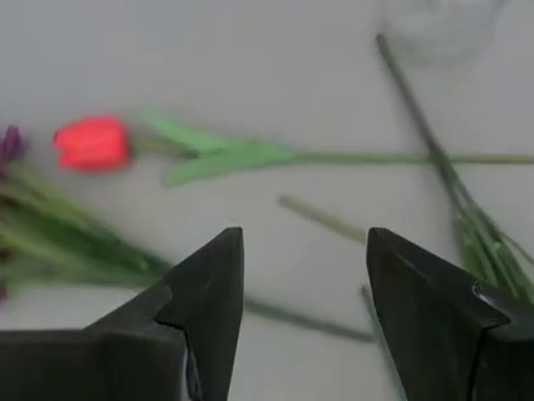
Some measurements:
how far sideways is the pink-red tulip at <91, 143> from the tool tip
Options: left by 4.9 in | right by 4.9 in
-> left by 4.9 in
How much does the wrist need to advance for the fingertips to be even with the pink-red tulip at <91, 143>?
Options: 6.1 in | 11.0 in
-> 6.1 in
